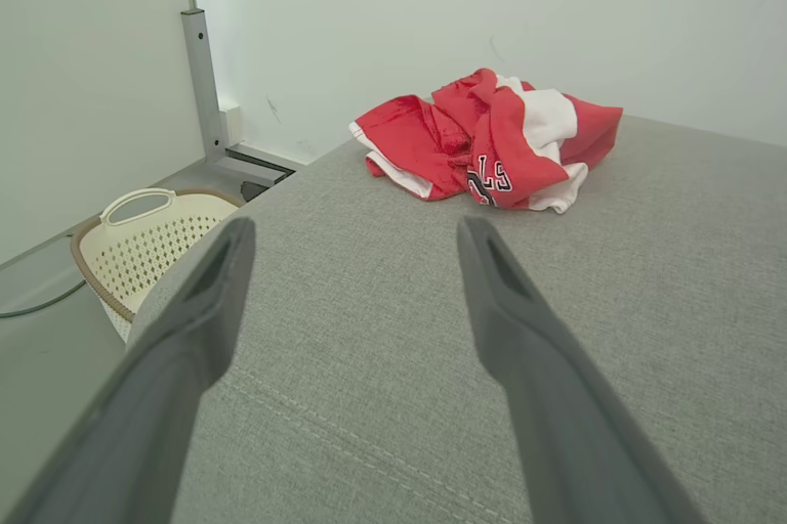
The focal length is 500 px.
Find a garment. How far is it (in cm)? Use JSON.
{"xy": [506, 139], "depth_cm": 34.1}
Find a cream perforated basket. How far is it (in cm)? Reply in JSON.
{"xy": [128, 250], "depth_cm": 78.3}
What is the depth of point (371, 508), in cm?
21.1
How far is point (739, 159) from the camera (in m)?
0.406
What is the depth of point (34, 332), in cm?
73.9
